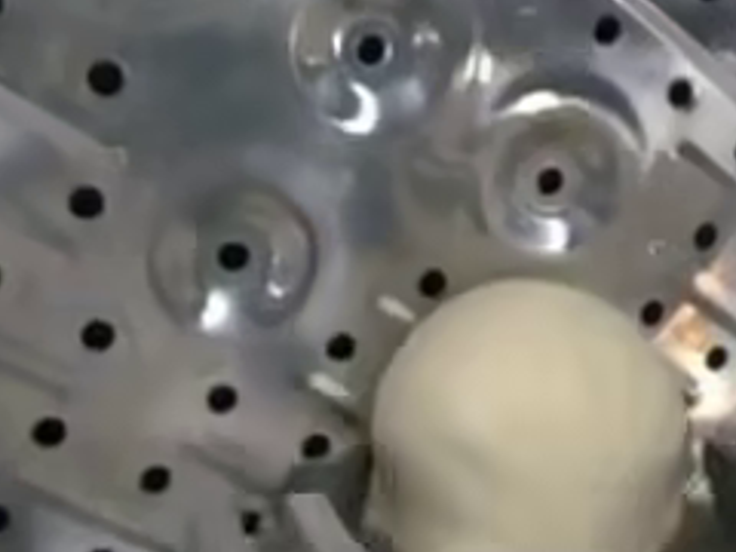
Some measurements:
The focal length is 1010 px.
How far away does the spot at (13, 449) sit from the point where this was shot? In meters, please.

0.220 m.

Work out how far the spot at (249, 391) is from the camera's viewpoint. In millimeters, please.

226 mm.

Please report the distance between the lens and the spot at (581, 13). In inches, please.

8.5 in.

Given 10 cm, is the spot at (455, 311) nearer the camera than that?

No.

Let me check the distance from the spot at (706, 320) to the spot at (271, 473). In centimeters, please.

11.3 cm.

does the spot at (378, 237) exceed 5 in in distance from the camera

Yes.

